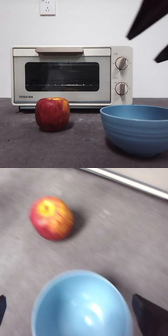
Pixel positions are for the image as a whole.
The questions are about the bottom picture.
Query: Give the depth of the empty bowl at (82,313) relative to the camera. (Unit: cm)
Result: approx. 26.1 centimetres
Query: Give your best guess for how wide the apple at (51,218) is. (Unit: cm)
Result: approx. 6.9 centimetres
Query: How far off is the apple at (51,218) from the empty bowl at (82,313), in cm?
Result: approx. 16.0 centimetres
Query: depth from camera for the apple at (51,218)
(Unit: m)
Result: approx. 0.286 metres
